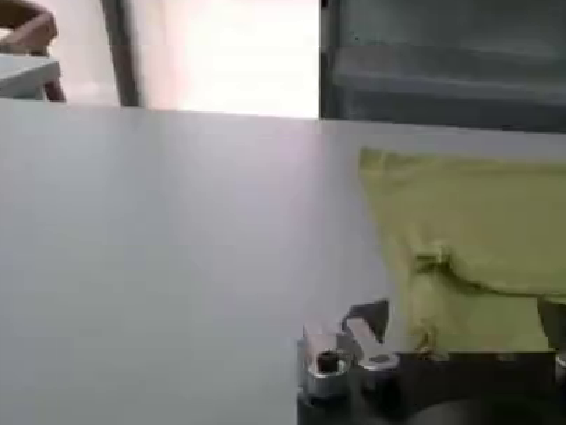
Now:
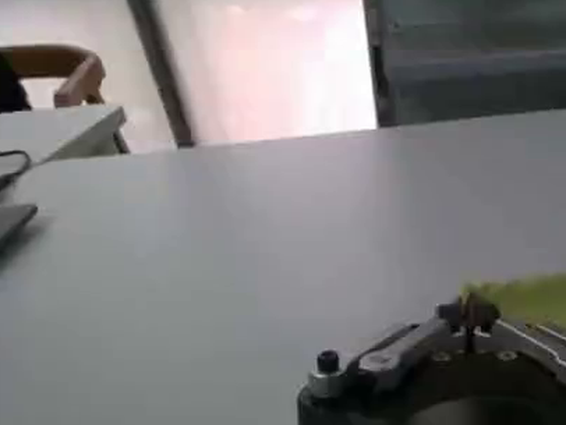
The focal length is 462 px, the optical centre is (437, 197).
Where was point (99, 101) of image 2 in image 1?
[44, 56]
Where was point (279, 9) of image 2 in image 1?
[248, 3]
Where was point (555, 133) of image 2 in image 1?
[443, 143]
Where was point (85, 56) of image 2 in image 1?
[38, 13]
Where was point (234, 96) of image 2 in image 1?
[190, 80]
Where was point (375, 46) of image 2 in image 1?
[323, 53]
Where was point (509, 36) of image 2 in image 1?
[457, 65]
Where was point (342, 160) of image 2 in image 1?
[249, 137]
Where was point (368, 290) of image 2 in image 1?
[227, 231]
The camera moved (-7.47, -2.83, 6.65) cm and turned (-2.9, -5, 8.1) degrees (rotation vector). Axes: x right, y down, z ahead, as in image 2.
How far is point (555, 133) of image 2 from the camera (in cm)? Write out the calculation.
In image 1: (443, 143)
Lens distortion: small
Without the rotation = (443, 143) rotated by (2.9, 5, -8.1) degrees = (474, 116)
Parallax in x = 474 - 555 = -81 px
Pixels from centre = 474 - 437 = 37 px
Depth = (focal length * move right - pixels from centre * move ahead) / parallax = (462 * (-7.47) - 37 * 6.65) / (-81) = (-3451.14 - 246.05) / (-81) = -3697.19 / (-81) = 45.6 cm
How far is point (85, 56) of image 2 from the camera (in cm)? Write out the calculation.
In image 1: (38, 13)
Lens distortion: small
Without the rotation = (38, 13) rotated by (2.9, 5, -8.1) degrees = (76, 52)
Parallax in x = 76 - 85 = -9 px, too small to triangulate
Depth: about 121.8 cm
